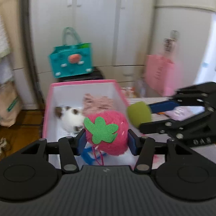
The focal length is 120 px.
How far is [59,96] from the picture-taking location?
0.386m

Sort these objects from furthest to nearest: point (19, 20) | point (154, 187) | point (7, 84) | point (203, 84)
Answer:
point (7, 84) → point (19, 20) → point (203, 84) → point (154, 187)

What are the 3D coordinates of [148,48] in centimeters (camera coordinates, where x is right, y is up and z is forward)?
(41.1, 58.4, 109.3)

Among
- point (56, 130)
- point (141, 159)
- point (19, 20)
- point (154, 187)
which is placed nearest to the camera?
point (154, 187)

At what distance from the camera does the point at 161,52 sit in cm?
85.9

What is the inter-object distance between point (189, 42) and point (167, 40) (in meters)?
0.190

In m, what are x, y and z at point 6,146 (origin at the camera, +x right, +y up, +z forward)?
(-0.961, -0.388, 0.847)

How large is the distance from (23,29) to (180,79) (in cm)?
132.7

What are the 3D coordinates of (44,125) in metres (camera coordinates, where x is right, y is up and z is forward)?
(-0.133, -0.038, 0.236)

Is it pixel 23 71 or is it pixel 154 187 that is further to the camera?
pixel 23 71

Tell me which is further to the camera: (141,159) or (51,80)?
(51,80)

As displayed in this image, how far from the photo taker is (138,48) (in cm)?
106.4

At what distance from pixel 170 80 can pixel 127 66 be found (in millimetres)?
498

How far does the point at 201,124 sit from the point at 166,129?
4.6 centimetres

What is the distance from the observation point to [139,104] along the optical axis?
193mm

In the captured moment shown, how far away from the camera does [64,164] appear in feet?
0.208

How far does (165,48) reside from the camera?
0.800m

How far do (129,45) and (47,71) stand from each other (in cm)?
77.0

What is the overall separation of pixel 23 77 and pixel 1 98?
0.348 meters

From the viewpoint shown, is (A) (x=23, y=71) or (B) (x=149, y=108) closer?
(B) (x=149, y=108)

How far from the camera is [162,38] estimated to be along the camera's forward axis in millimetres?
859

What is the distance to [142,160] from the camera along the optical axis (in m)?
0.069

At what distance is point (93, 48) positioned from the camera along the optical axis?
0.951m
